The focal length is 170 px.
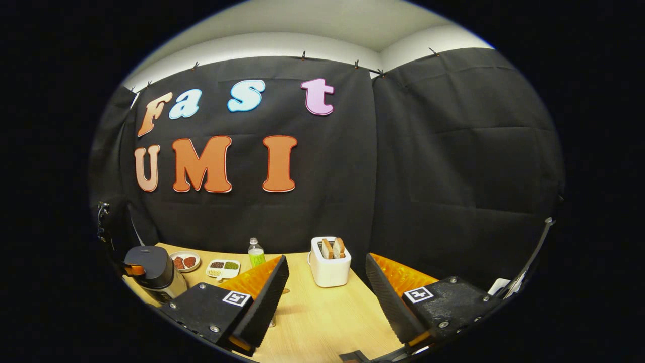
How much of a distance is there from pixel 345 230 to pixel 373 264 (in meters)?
0.785

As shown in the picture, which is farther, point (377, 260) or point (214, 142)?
point (214, 142)

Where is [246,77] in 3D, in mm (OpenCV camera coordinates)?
(-424, -672, 614)

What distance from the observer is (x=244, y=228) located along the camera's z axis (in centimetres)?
72.8

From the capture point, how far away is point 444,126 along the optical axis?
1.727ft

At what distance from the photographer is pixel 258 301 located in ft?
0.217

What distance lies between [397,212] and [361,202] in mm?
215

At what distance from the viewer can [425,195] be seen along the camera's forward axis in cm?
63.3

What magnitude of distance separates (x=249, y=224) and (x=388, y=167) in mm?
818

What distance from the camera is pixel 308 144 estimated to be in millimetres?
773

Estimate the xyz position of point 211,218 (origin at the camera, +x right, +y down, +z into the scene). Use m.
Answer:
(-0.579, 0.190, 0.664)

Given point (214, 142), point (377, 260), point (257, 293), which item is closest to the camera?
point (257, 293)

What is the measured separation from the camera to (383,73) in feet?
2.671

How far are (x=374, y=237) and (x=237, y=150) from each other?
92.2 centimetres

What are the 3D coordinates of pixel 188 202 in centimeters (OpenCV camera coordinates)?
(-70.6, 10.3, 61.0)

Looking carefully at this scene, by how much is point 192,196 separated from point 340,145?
84.5 cm

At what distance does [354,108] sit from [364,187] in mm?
526

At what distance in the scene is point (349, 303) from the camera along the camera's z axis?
1.242 feet

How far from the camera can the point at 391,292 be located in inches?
2.93

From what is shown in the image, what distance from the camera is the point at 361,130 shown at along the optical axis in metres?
0.841

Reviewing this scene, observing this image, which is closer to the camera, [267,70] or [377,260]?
[377,260]

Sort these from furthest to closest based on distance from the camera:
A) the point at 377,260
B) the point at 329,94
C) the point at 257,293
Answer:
the point at 329,94, the point at 377,260, the point at 257,293
